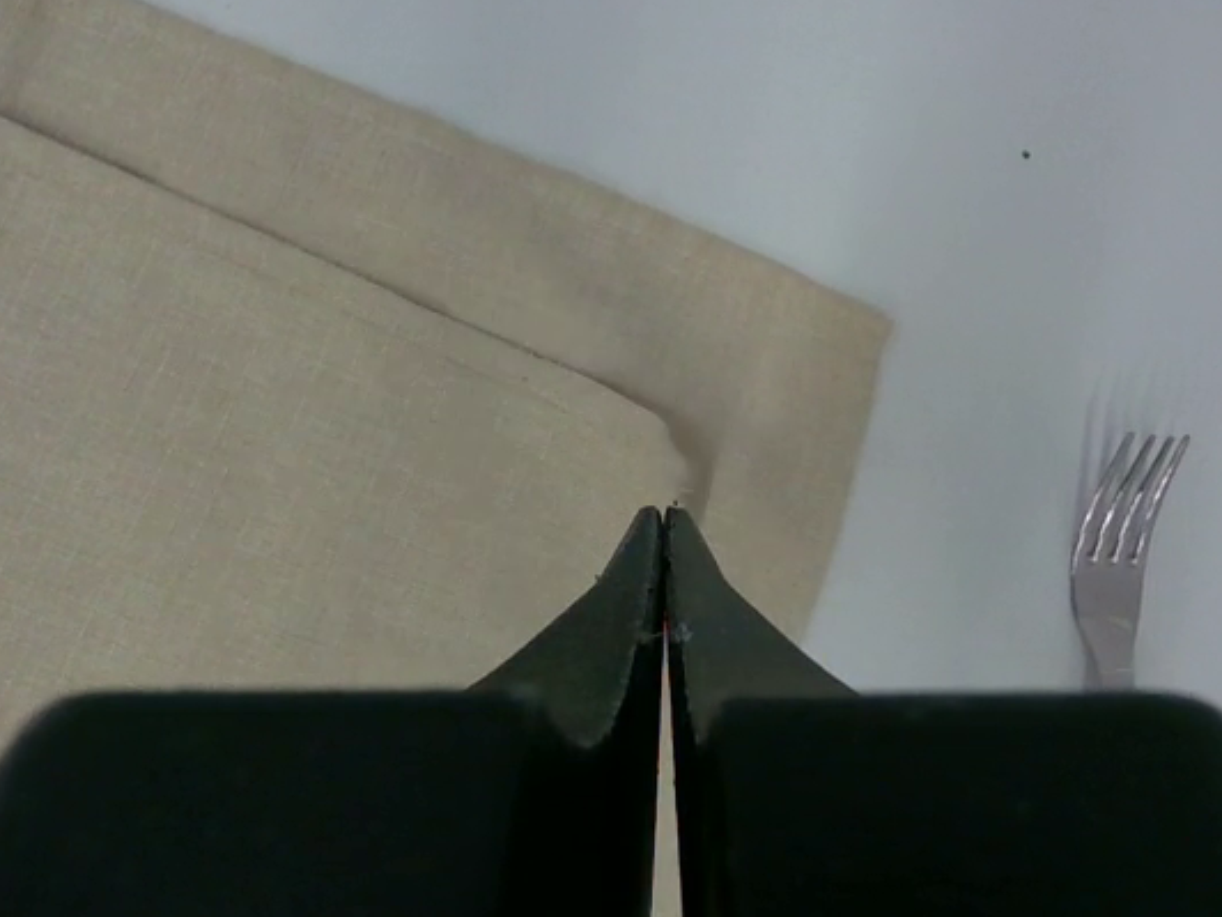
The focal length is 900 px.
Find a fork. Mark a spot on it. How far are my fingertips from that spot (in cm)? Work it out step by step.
Where the fingertips would meet: pixel (659, 523), depth ≈ 14.9 cm
Fork: pixel (1106, 568), depth ≈ 28.1 cm
Ahead = object depth - fingertip depth = 28.1 - 14.9 = 13.2 cm
Right of the fingertips ≈ 13.9 cm
Down from the fingertips ≈ 3.3 cm
Straight-line distance = √(ahead² + right² + down²) = √(13.2² + 13.9² + 3.3²) = 19.5 cm
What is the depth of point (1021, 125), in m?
0.29
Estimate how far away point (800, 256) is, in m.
0.27
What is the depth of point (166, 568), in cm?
23.8
